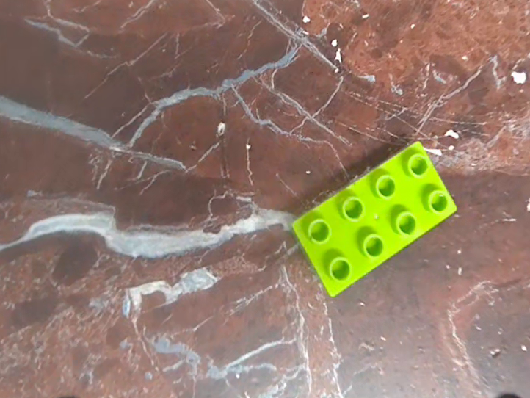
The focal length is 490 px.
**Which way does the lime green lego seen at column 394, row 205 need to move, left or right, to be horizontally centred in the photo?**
left

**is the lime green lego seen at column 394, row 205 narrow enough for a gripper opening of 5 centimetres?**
Yes

